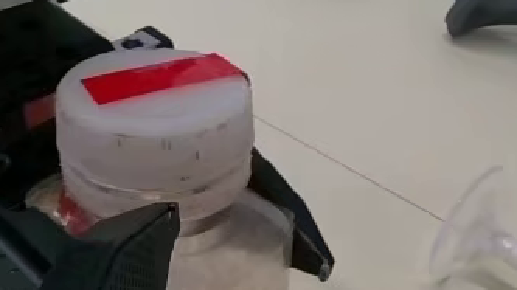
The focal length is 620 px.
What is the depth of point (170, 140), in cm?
11.3
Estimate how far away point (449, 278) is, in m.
0.34
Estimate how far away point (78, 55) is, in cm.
15.8
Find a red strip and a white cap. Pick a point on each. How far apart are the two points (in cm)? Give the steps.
Red strip: pixel (191, 70), depth ~ 13.1 cm
White cap: pixel (174, 143), depth ~ 11.4 cm
Gap across the image ~ 1.6 cm
Depth gap = 13.1 - 11.4 = 1.7 cm
Total distance = sqrt(gap across the image**2 + depth gap**2) = sqrt(1.6**2 + 1.7**2) = 2.3 cm
